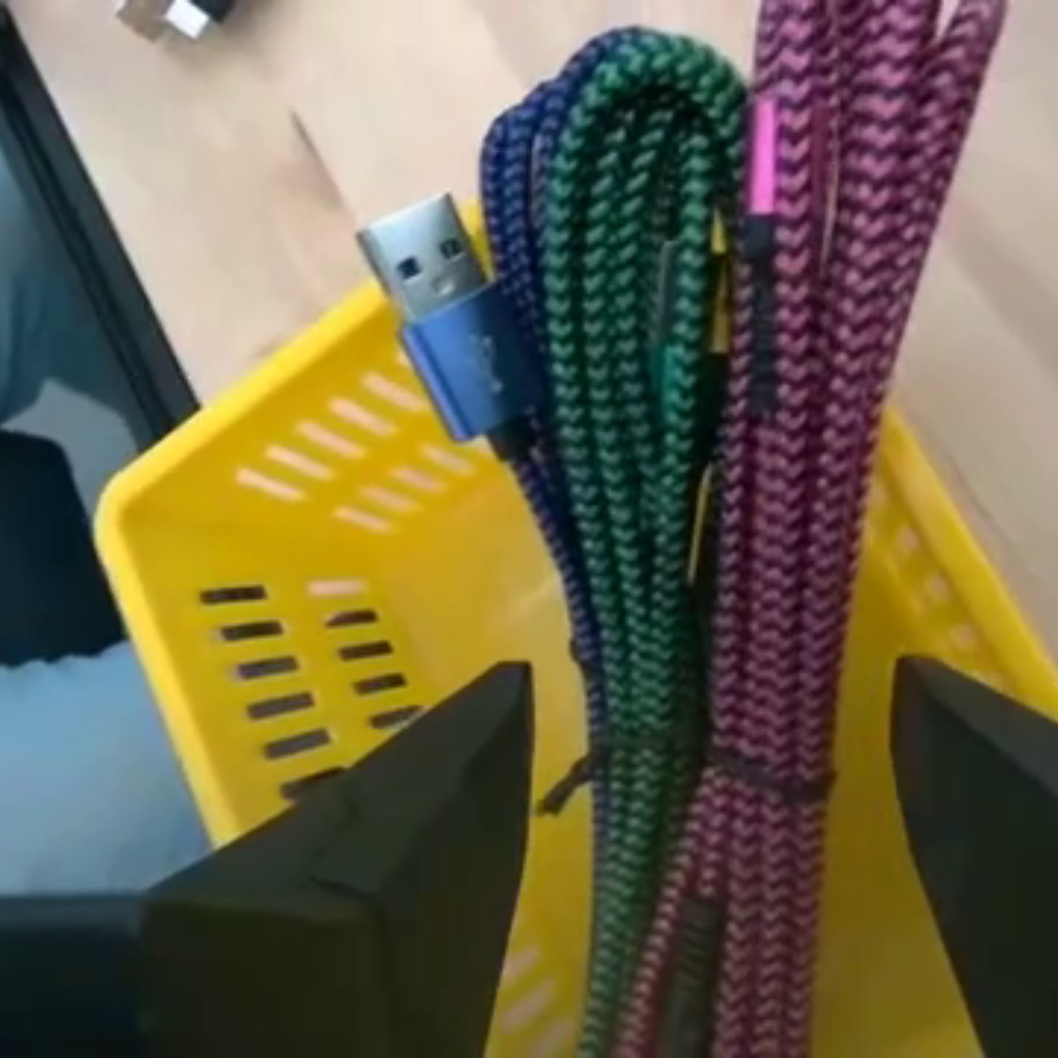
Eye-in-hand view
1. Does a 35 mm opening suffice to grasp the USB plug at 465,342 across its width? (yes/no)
yes
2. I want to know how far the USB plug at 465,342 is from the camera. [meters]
approx. 0.121 m
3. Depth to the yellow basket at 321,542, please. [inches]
approx. 7.1 in
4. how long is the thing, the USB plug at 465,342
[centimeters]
approx. 3.0 cm
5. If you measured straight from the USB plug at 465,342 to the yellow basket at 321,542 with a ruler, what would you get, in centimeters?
approx. 7.4 cm
